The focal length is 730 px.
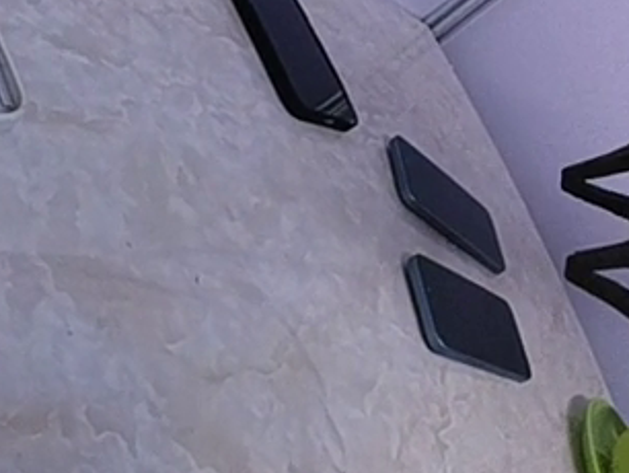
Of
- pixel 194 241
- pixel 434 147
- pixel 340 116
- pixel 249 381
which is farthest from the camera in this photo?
pixel 434 147

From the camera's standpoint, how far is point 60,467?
22.0 cm

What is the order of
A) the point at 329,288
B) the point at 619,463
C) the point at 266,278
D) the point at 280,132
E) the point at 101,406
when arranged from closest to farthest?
1. the point at 101,406
2. the point at 266,278
3. the point at 329,288
4. the point at 280,132
5. the point at 619,463

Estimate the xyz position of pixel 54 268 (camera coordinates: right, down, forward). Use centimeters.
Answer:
(-9.8, 1.2, 26.1)

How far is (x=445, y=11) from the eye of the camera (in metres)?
0.947

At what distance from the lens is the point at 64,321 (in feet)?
0.832

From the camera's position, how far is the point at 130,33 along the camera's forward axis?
1.262 feet

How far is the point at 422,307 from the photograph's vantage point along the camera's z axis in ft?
1.514

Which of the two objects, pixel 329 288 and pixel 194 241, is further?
pixel 329 288

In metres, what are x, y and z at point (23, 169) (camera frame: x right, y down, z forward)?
(-0.116, -0.027, 0.275)

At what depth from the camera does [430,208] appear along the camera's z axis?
54.9 cm

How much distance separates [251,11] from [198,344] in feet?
0.926

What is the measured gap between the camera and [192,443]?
269mm

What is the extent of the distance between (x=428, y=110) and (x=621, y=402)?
1.319 ft

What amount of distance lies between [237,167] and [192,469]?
182 mm

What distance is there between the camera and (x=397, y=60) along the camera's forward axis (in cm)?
71.7

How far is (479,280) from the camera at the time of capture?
57.7 centimetres

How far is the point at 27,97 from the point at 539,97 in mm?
728

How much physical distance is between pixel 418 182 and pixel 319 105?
11.4cm

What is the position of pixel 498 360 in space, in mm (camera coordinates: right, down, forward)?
(134, 88, 509)

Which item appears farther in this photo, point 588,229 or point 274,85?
point 588,229

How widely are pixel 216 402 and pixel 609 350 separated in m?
0.638

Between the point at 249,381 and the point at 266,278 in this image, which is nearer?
the point at 249,381
